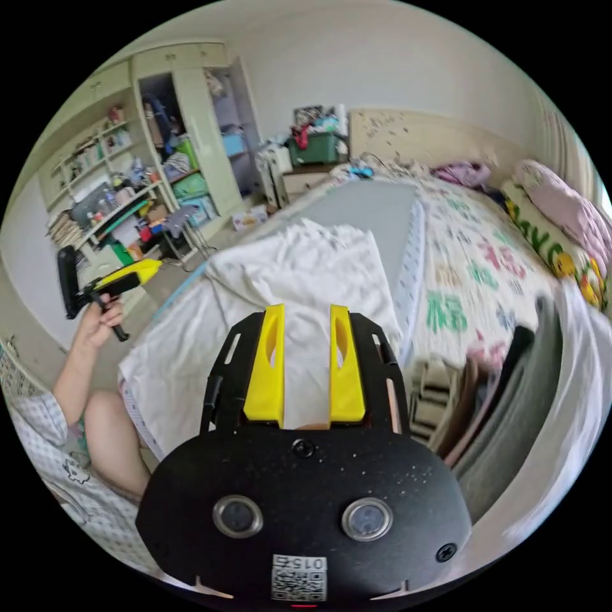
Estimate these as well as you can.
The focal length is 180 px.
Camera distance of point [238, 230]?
Roughly 2523 mm.
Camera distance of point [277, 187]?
Roughly 2313 mm.
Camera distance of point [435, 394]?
Roughly 279 mm.
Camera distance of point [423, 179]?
Roughly 1354 mm.
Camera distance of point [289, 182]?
Roughly 2067 mm.
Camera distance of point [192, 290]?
Roughly 582 mm.
